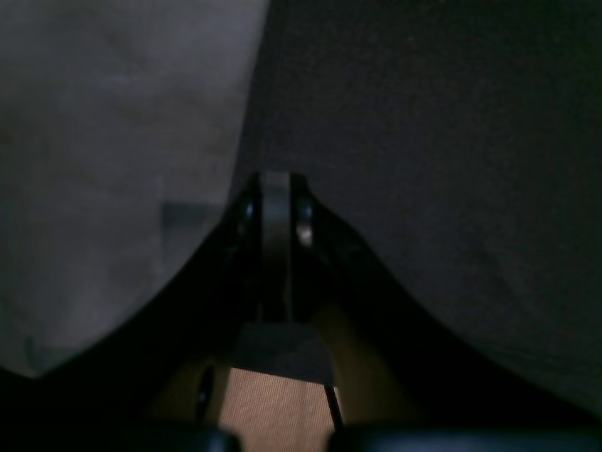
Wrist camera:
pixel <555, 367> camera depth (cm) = 24.3
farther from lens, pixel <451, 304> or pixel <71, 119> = pixel <451, 304>
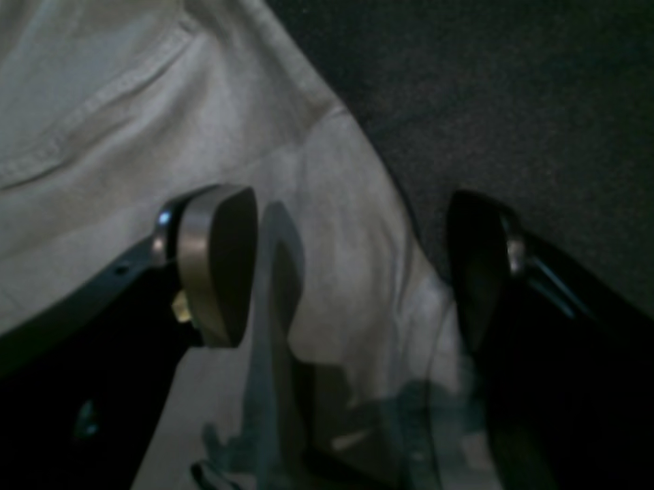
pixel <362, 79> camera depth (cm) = 12.8
